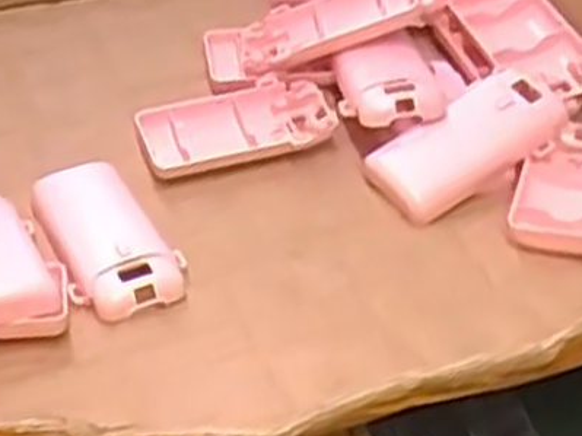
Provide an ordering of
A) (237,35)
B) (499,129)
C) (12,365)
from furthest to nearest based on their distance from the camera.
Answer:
(237,35) > (499,129) > (12,365)

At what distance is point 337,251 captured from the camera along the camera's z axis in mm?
505

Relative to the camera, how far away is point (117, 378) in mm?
443

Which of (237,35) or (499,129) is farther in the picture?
(237,35)

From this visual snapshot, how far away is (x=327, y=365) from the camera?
0.454 m

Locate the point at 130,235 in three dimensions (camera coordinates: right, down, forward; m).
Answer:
(-0.069, 0.008, 0.483)

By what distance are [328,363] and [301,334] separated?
16mm

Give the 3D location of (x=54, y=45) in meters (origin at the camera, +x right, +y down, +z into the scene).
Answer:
(-0.133, -0.097, 0.625)

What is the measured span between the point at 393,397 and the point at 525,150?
0.617 ft

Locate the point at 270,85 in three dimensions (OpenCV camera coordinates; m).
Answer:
(-0.011, -0.067, 0.571)

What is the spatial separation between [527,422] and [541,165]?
0.138 metres

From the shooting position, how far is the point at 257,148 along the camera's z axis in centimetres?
54.3

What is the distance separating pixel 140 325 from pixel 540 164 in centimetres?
20.4

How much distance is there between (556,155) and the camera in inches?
21.58

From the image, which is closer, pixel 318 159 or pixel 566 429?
pixel 566 429

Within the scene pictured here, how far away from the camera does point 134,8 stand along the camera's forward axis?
0.640 metres

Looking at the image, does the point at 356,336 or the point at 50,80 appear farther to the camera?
the point at 50,80

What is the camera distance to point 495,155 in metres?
0.532

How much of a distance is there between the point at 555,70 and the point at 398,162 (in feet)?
0.348

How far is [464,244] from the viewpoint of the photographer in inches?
20.18

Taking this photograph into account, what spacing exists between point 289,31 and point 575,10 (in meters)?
0.143

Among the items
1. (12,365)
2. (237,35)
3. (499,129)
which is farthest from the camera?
(237,35)

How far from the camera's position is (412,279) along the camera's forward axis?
49.1 centimetres
